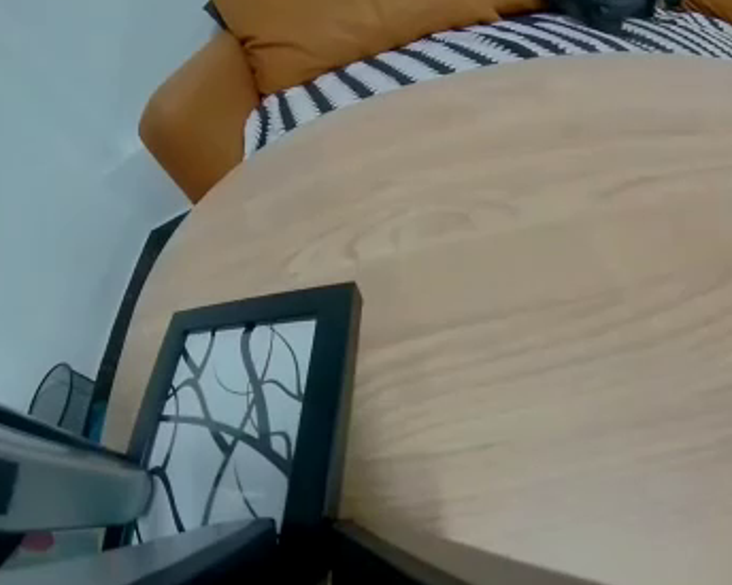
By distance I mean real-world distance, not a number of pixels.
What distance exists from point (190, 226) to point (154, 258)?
105.6 cm

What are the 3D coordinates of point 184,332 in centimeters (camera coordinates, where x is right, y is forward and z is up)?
(-9.3, 14.7, -1.8)

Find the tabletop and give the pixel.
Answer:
[635,298]

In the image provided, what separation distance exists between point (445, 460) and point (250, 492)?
0.080 metres

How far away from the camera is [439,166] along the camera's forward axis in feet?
0.728

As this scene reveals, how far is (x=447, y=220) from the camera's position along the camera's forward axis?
0.192m

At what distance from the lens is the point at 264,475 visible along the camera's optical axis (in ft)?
0.345

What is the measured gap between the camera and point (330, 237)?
0.210 meters

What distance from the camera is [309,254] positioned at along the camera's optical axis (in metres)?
0.207

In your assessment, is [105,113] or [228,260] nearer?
[228,260]

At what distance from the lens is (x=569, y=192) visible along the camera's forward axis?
0.182 metres

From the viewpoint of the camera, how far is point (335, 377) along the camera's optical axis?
123mm

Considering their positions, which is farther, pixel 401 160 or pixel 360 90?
pixel 360 90

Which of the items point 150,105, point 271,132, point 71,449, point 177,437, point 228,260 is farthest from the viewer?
point 271,132

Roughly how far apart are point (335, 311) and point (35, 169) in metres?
1.211

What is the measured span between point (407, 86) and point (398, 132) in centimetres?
9.2

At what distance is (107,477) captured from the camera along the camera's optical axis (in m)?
0.080

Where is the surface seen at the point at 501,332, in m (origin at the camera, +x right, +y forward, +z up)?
(0.062, 0.145, -0.017)
